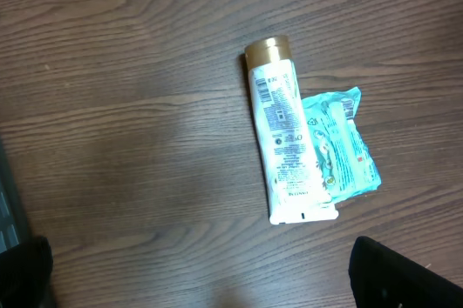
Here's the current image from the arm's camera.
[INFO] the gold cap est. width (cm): 2.6
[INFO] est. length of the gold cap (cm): 4.6
